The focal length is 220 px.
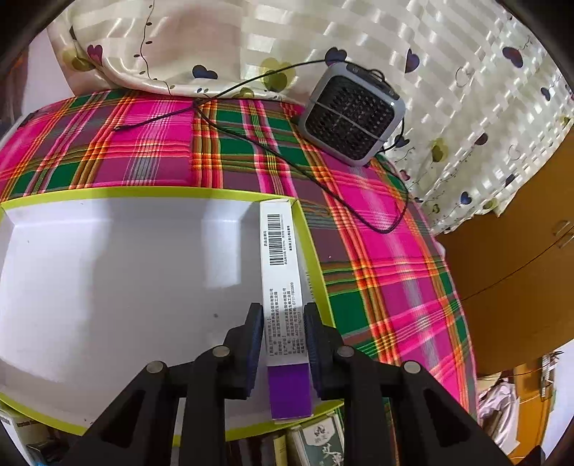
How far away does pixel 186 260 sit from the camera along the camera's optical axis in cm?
14.2

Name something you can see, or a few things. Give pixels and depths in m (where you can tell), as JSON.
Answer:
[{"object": "grey fan heater", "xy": [353, 118], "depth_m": 0.234}, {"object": "wooden cabinet", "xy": [509, 258]}]

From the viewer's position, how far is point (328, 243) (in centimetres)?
20.5

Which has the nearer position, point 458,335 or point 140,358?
point 140,358

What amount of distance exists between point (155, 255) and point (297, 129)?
0.272 meters

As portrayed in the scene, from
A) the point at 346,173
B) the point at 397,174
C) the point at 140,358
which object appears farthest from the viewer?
the point at 397,174

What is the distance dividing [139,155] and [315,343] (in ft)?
0.742

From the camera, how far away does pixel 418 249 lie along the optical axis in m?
0.268

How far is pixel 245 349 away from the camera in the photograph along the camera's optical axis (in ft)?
0.261

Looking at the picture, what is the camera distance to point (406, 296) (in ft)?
0.702

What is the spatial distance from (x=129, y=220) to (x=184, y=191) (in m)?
0.052

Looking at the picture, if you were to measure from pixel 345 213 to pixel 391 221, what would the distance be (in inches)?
3.33

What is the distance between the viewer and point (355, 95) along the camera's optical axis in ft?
0.690

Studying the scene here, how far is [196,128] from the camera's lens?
8.59 inches

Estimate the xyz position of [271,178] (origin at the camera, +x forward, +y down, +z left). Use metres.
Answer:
(0.219, -0.076, 0.013)

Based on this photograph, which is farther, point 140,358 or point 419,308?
point 419,308

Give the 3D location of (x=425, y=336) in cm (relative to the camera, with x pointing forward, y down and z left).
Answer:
(19.8, 9.5, -15.9)

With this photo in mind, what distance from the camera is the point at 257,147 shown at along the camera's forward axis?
0.237 meters
